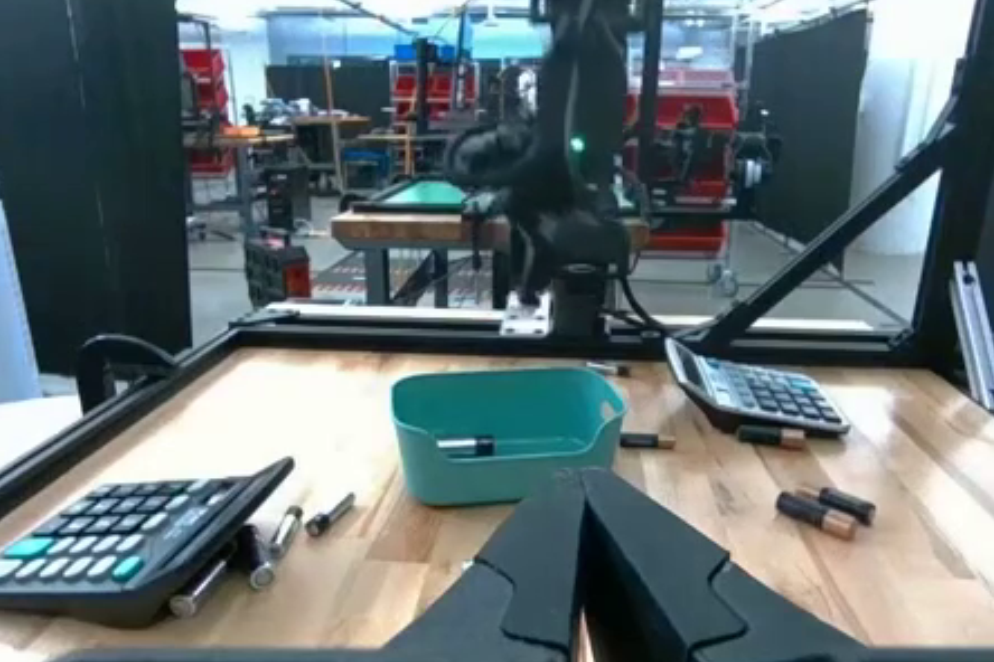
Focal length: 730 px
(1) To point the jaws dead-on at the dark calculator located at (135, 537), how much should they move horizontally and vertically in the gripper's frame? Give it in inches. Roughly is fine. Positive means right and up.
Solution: -8, -6
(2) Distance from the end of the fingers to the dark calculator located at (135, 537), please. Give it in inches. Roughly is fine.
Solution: 14
